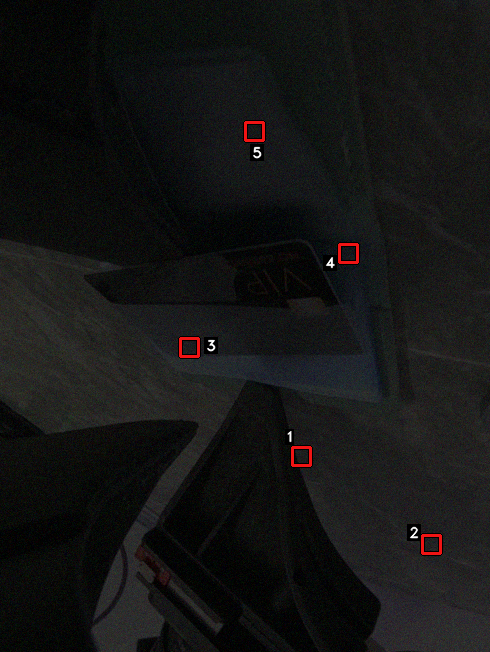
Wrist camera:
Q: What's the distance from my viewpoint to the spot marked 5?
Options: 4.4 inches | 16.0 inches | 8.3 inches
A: 4.4 inches
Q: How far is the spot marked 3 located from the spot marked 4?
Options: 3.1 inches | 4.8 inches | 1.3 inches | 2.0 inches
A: 3.1 inches
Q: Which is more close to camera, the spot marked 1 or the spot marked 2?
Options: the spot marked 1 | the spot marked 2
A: the spot marked 1
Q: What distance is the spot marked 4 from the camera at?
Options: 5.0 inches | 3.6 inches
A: 5.0 inches
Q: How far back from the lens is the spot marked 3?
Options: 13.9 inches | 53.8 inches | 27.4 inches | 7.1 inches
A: 7.1 inches
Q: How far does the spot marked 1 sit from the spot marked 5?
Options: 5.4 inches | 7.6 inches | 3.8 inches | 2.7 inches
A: 7.6 inches
